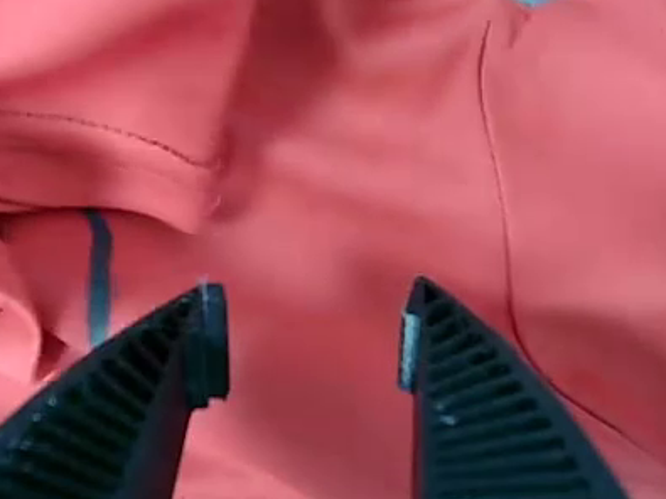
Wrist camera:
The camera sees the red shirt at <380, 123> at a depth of 177 mm.
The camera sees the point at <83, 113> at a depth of 156 mm.
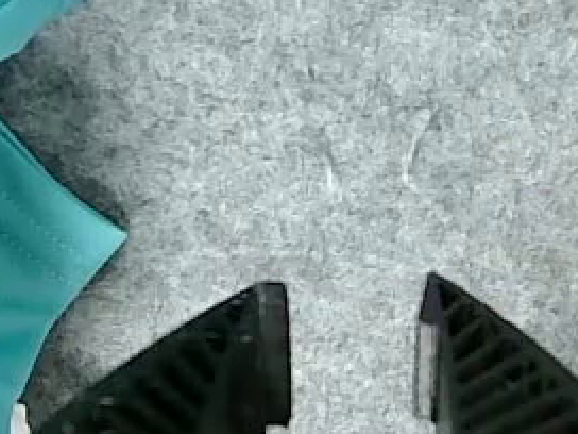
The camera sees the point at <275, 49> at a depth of 222 mm.
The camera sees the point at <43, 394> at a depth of 251 mm.
